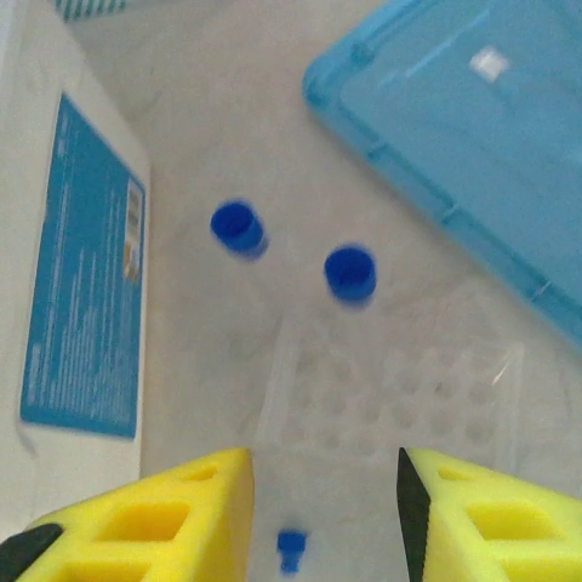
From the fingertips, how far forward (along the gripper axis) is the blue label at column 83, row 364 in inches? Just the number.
5.3
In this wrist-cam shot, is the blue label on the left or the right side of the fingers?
left
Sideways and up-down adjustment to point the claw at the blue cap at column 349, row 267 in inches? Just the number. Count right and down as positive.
0.3, -0.7
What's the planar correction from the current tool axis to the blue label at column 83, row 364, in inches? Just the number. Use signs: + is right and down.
-4.9, 2.7
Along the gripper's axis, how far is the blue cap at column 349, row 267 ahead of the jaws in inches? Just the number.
2.4
